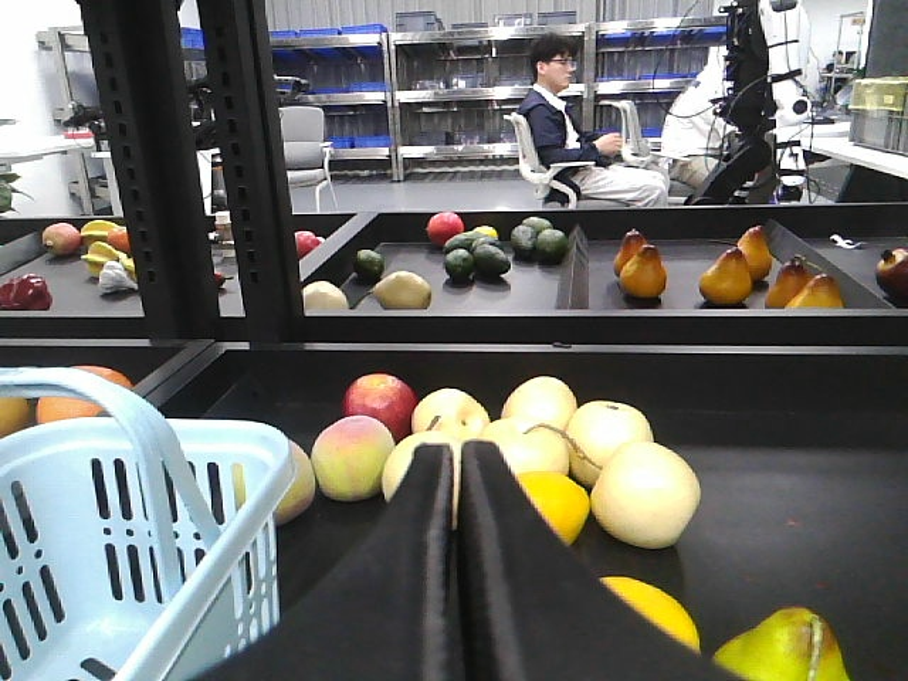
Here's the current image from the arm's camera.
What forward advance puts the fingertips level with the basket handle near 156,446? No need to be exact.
6 inches
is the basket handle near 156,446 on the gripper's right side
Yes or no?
no
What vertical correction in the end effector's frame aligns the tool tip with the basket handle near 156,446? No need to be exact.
down 3 inches
